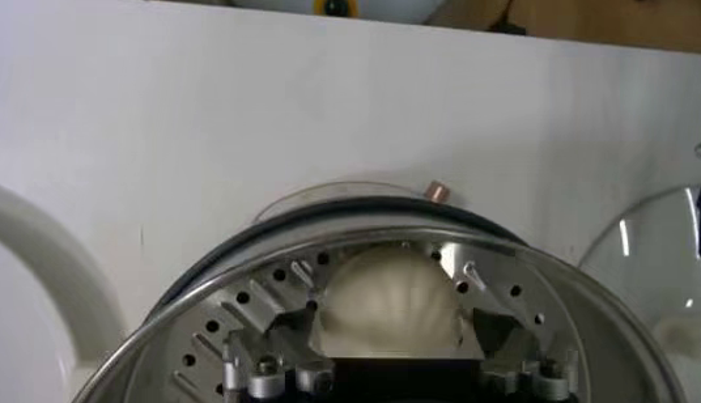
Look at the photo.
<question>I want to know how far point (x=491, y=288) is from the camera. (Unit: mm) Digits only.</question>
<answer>248</answer>
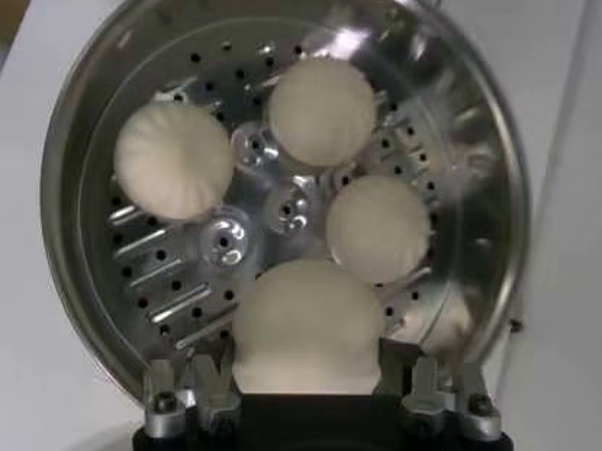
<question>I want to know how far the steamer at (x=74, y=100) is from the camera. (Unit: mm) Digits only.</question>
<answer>253</answer>
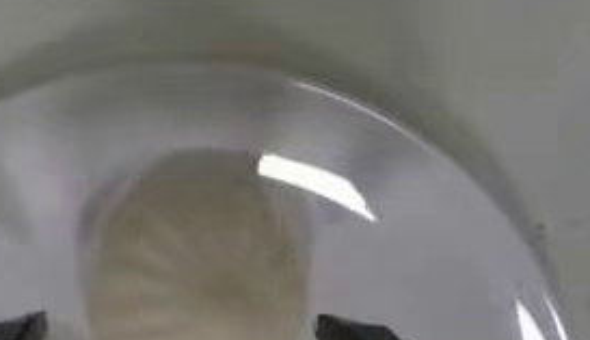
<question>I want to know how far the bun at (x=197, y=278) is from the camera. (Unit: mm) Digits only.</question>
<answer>262</answer>
